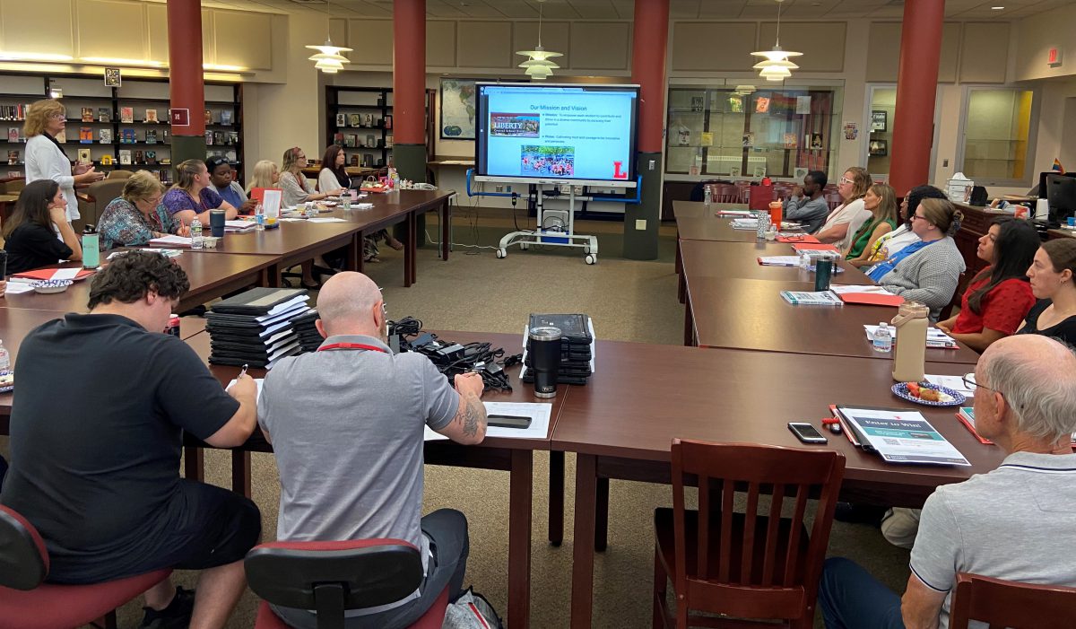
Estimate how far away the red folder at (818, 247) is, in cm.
600.0
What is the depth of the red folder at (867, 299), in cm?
398.1
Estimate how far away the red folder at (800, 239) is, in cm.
641.4
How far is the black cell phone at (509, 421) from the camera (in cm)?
226.9
